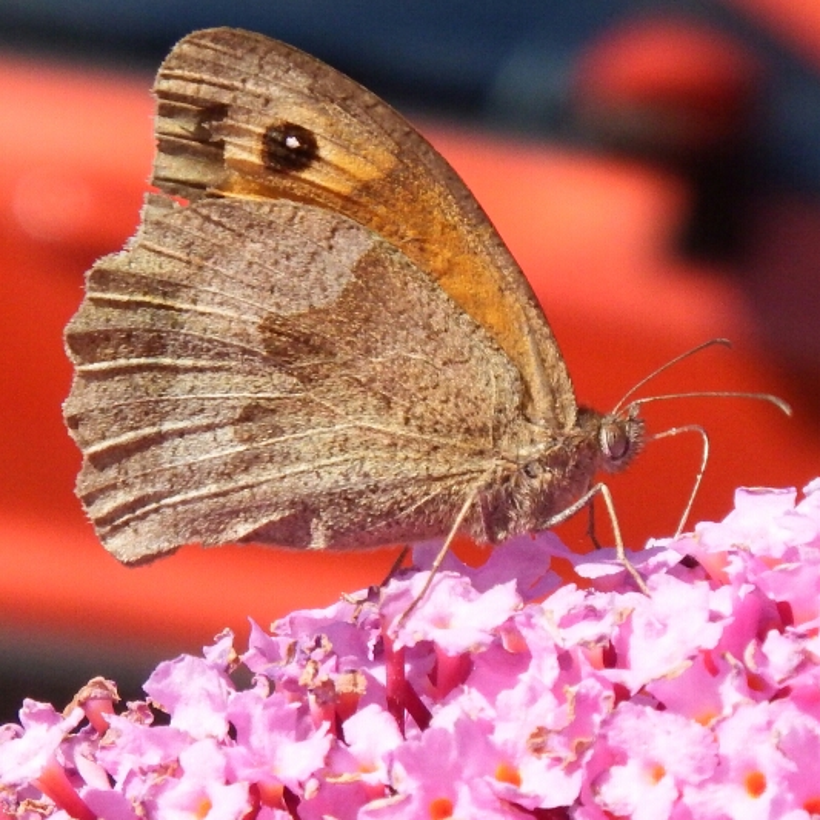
### What's the depth to the meadow brown butterfly located at x=314, y=333 in centimeters? Round it.
Around 8 cm

